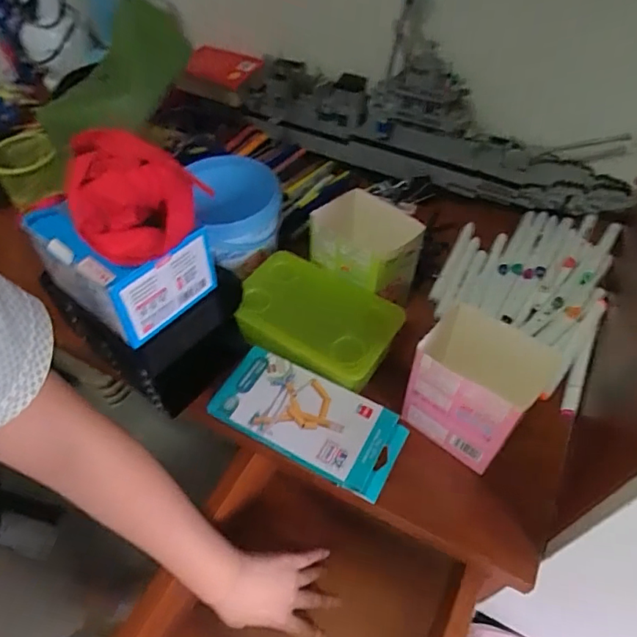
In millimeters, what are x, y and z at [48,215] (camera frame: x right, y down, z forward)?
(-246, -94, 448)

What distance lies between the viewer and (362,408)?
18.72 inches

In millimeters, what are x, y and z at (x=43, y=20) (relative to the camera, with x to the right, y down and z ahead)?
(-486, -528, 870)

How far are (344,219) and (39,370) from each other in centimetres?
31.7

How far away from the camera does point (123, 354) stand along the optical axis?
48.2 cm

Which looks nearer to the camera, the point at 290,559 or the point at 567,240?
the point at 290,559

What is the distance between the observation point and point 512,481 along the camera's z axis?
477mm

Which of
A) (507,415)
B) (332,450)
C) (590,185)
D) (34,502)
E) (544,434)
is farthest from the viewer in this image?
(34,502)

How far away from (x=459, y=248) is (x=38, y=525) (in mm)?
1127

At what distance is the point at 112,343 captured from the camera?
487mm

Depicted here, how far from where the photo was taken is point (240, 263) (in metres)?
0.582

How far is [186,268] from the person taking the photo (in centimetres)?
46.7

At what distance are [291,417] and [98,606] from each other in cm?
86.1

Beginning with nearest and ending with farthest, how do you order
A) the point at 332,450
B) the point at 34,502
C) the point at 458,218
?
the point at 332,450 < the point at 458,218 < the point at 34,502

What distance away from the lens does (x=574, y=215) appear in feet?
2.258

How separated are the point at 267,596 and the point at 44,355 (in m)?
0.331

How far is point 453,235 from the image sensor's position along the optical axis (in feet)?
2.240

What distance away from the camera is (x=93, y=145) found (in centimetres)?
41.3

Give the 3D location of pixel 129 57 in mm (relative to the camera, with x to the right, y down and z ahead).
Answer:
(-330, -455, 858)

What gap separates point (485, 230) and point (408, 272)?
0.247 m

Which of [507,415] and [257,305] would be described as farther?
[257,305]

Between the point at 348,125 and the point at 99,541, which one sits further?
the point at 99,541

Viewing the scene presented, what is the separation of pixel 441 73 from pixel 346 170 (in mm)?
197
